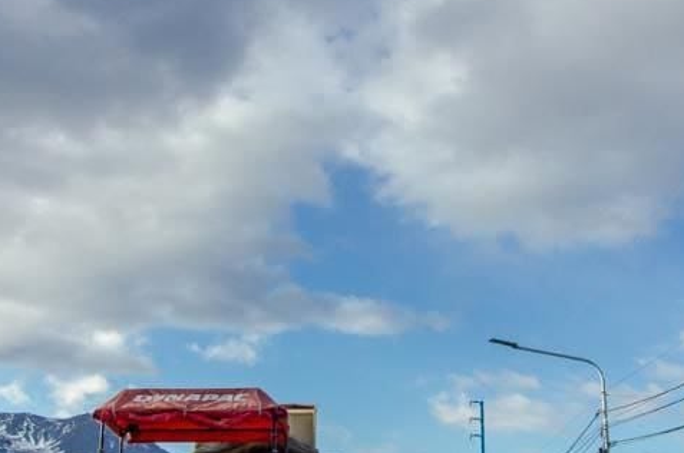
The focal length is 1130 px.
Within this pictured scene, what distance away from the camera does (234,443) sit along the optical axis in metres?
14.8

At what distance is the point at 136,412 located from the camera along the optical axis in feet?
44.7

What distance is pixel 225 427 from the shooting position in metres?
13.7

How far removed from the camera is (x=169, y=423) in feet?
45.4

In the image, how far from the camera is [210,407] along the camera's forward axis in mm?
13685

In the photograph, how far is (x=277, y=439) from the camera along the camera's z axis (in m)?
13.7

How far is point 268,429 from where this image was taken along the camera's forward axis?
13.7 meters

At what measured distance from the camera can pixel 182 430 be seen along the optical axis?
13934mm

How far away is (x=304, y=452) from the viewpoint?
51.3ft
